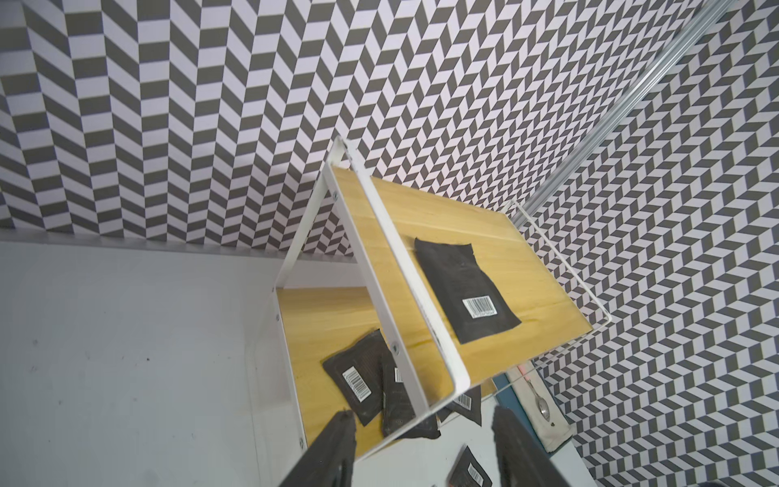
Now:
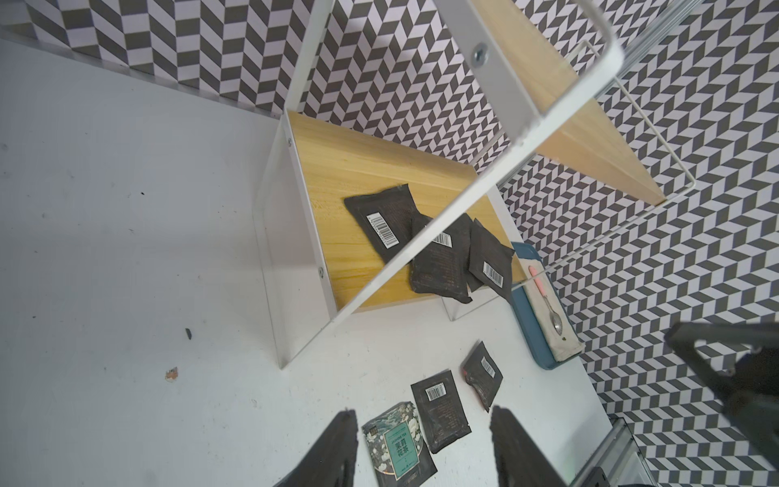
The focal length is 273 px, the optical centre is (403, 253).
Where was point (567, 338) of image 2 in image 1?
[555, 425]
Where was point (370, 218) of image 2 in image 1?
[345, 375]
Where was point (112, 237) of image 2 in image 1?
[119, 407]
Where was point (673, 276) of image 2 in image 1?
[639, 356]
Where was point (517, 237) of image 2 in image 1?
hidden
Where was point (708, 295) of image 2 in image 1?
[673, 374]
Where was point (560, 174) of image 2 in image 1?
hidden
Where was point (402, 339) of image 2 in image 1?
[388, 461]
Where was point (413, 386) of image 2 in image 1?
out of view
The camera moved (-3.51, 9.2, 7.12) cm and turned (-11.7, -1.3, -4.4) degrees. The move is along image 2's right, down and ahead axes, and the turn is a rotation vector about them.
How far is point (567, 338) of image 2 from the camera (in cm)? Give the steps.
In image 1: (555, 425)
Lens distortion: small, but non-square pixels can throw off triangulation
Depth by eye: about 68.3 cm
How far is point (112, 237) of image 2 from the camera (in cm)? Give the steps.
In image 1: (119, 407)
Lens distortion: small, but non-square pixels can throw off triangulation
Depth by eye: about 28.5 cm
